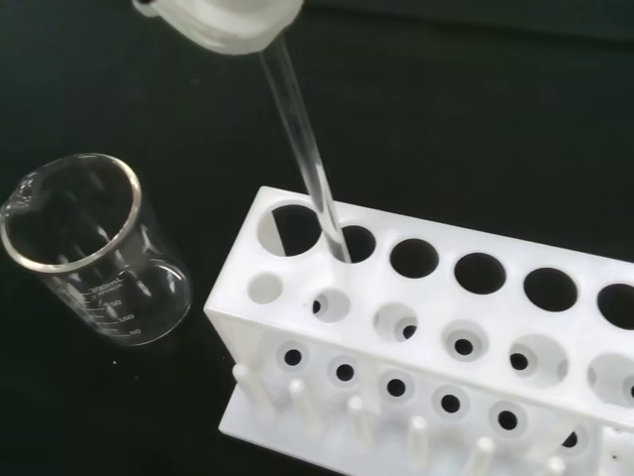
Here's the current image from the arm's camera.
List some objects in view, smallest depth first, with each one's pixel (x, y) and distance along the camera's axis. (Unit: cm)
1. white test tube rack: [446, 350]; 24.1 cm
2. clear glass beaker: [83, 223]; 32.8 cm

